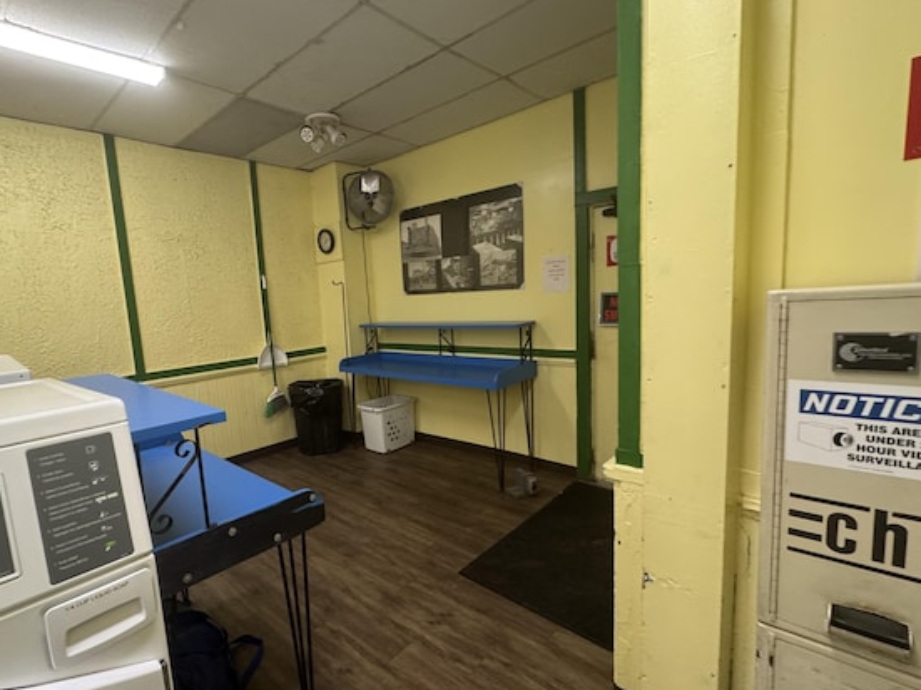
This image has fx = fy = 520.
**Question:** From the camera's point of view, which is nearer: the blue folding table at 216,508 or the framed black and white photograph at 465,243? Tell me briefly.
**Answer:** The nearer one is the blue folding table.

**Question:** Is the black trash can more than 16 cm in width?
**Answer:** yes

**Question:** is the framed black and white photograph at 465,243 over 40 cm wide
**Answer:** yes

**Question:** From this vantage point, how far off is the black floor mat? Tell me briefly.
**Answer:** Maybe 240 cm.

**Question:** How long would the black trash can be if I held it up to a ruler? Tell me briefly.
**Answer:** I'd put the black trash can at 55 cm.

